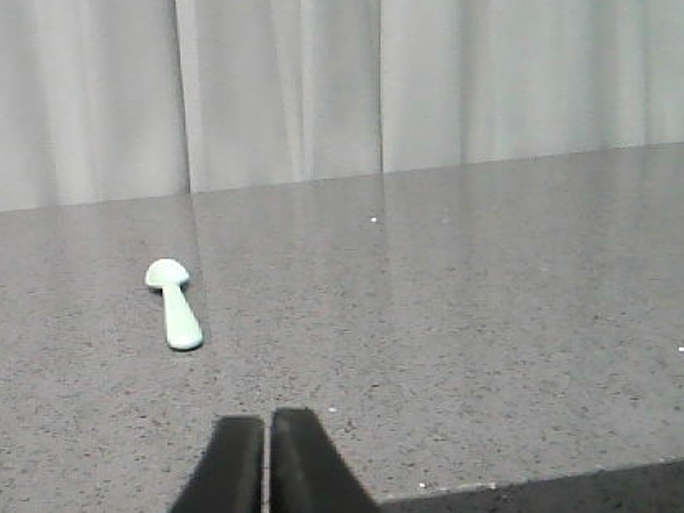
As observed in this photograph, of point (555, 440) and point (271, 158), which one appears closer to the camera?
point (555, 440)

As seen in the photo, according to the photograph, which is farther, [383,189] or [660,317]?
[383,189]

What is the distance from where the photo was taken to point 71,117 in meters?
0.894

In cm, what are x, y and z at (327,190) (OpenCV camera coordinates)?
(-1.7, -7.3, 90.3)

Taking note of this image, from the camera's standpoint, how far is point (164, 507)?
1.124ft

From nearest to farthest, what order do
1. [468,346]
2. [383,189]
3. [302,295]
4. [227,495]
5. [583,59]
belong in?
[227,495] < [468,346] < [302,295] < [383,189] < [583,59]

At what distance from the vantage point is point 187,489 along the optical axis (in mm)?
92

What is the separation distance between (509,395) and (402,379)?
57mm

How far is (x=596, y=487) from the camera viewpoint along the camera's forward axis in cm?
36.6

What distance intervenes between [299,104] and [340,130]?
58mm

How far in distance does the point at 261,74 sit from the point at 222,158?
0.106 meters

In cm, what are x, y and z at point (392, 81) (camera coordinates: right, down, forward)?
(5.8, -20.3, 95.4)

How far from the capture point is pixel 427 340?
50.1 cm

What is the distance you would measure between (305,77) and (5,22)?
13.12 inches

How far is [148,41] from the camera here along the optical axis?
2.903 feet

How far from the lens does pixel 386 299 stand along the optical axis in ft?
1.881

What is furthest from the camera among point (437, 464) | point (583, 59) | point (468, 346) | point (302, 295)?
point (583, 59)

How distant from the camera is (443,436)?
0.394 metres

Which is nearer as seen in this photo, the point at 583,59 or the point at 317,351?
the point at 317,351

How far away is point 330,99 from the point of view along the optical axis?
94.3 cm

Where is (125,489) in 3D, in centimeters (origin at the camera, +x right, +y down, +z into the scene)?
(-9.7, 10.4, 35.6)

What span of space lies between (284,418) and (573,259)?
55.1 centimetres

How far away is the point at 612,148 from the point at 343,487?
1014 mm
